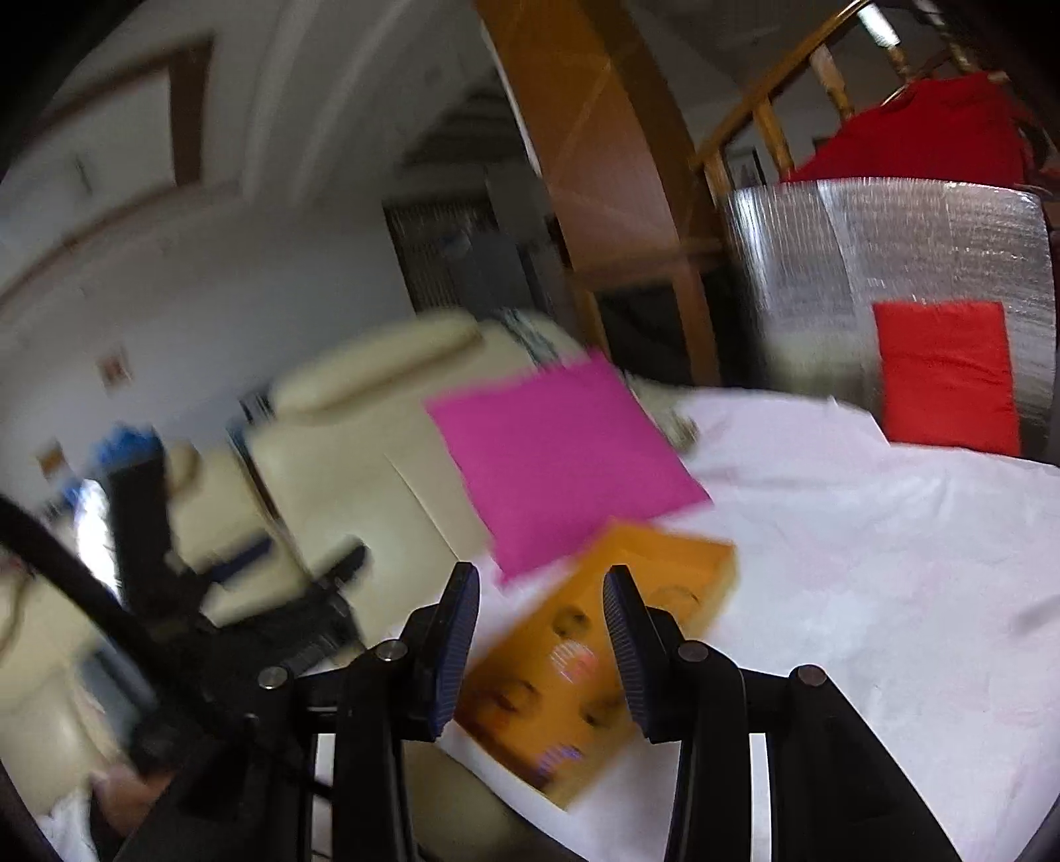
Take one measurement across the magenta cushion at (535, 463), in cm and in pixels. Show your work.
Physical span ≈ 35.5 cm
Opposite edges: (467, 491), (649, 419)
Apparent span = √((649 − 467)² + (491 − 419)²) = 196 px
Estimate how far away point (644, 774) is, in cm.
29.6
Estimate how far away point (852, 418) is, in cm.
62.5
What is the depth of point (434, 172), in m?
3.79
